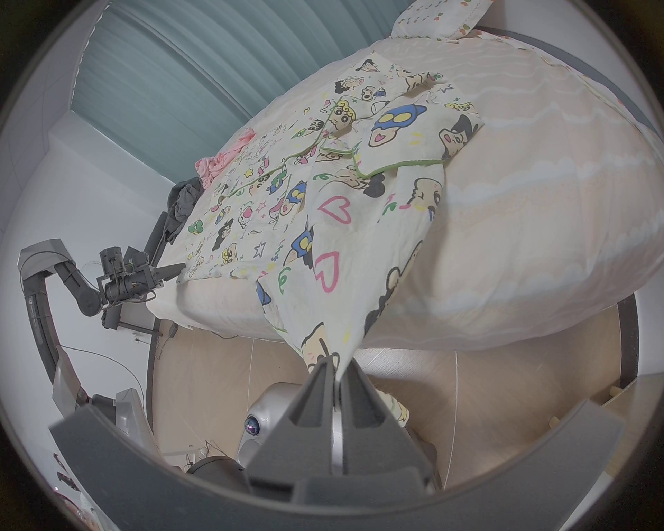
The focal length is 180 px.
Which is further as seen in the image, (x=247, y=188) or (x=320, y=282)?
(x=247, y=188)

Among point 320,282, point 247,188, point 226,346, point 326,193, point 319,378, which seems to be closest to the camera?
point 319,378

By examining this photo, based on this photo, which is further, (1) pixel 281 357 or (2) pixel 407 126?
(1) pixel 281 357

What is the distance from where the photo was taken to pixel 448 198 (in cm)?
11.1

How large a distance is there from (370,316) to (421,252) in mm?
67

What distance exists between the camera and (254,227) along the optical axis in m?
0.24

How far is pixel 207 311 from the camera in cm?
27.8

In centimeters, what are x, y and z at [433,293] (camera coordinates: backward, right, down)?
(-11.0, 6.8, 1.8)

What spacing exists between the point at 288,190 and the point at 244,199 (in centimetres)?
13.4

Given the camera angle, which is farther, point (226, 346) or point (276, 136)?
point (226, 346)

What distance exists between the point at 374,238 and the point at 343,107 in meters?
0.23

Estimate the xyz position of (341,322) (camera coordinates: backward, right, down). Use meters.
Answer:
(-0.086, 0.005, 0.027)

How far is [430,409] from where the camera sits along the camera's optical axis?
357 millimetres

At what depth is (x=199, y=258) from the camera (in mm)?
329

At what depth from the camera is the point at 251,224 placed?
0.808 ft

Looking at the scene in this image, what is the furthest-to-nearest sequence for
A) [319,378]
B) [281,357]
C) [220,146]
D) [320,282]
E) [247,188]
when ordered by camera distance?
[220,146] > [281,357] > [247,188] > [320,282] > [319,378]

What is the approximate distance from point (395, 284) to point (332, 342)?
41 millimetres

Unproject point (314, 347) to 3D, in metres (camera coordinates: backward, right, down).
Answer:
(-0.099, -0.010, 0.047)

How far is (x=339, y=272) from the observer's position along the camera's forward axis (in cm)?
9.8

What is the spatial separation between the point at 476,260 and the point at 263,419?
470 mm

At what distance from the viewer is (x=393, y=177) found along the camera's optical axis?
0.12 m

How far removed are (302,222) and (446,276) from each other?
12.8 cm

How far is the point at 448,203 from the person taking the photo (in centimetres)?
11.0
